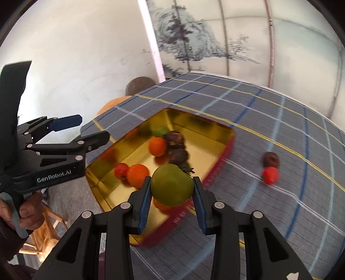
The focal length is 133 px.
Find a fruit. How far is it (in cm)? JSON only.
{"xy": [171, 185], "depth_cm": 9.2}
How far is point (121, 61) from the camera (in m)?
1.317
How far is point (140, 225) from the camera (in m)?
0.061
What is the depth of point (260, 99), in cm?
36.3
